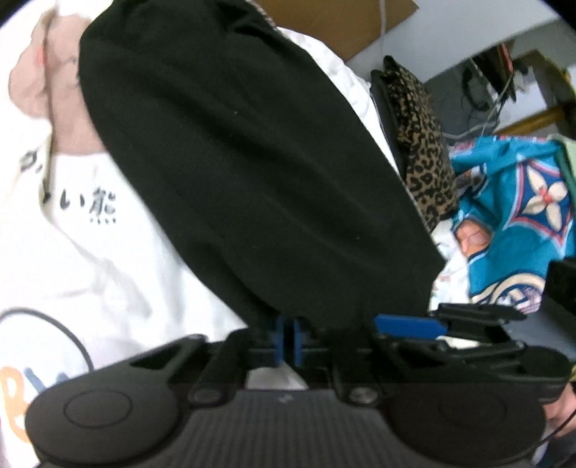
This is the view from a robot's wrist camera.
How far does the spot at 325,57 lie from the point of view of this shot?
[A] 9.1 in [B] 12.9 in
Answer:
B
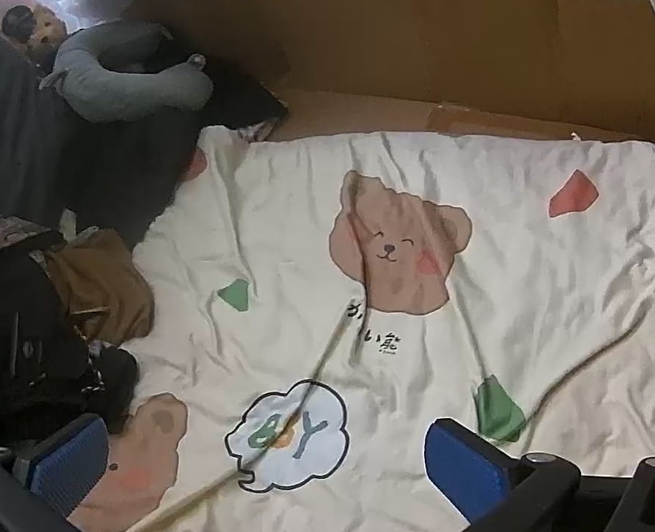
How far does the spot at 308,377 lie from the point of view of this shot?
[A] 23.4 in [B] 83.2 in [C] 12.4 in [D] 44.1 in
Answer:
A
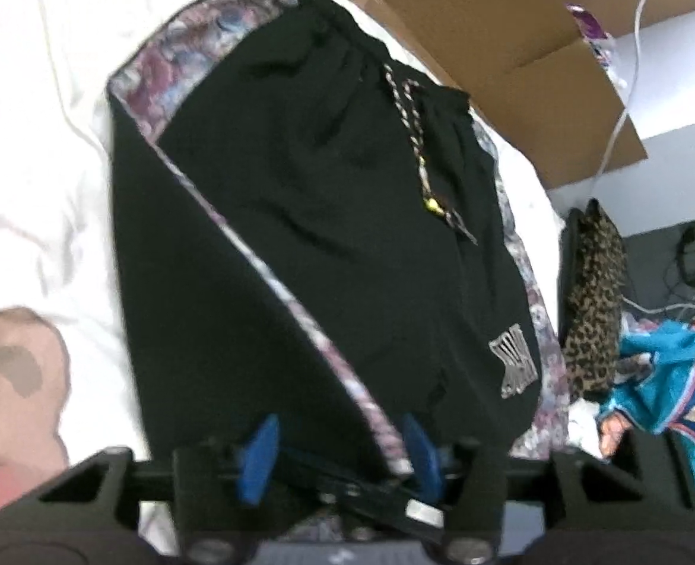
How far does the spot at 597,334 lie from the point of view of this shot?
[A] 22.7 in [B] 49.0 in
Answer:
A
